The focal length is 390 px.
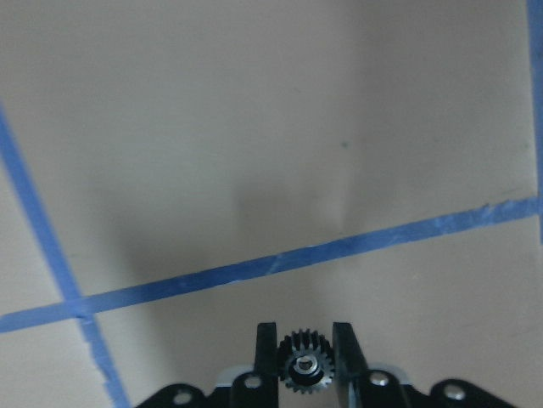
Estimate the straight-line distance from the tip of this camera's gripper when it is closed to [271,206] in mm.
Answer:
81

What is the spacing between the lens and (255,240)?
0.22 meters

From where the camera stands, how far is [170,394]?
104 millimetres

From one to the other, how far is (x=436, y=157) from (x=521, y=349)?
0.455ft

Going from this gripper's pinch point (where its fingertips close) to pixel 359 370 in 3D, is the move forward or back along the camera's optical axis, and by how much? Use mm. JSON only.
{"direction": "back", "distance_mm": 41}

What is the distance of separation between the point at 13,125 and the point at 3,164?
0.073 ft

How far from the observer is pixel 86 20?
0.630ft

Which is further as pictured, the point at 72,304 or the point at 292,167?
the point at 72,304

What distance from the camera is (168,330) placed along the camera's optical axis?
237mm

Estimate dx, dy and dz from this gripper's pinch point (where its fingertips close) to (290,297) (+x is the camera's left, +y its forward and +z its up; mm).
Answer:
(3, 71, 3)

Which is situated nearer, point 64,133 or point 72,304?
point 64,133

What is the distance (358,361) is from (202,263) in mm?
122

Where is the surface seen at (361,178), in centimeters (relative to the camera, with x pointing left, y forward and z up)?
(-4.7, 21.3, 1.3)

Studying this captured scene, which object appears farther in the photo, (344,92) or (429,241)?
(429,241)

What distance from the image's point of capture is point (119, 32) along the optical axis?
0.19 metres

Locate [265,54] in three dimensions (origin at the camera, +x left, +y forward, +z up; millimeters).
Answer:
(5, 197, 74)

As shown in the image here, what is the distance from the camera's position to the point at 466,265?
22.8 cm

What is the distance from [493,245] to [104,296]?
0.747ft

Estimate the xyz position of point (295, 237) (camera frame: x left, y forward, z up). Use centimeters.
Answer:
(-1.1, 22.1, -1.9)

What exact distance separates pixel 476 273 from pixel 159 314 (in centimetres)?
18.8

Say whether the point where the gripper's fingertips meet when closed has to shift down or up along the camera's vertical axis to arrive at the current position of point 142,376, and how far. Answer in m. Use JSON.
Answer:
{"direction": "down", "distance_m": 0.050}

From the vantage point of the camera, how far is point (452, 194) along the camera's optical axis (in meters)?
0.22

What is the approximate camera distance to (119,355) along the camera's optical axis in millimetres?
242

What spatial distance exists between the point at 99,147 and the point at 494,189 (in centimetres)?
21.6

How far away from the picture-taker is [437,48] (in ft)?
0.65
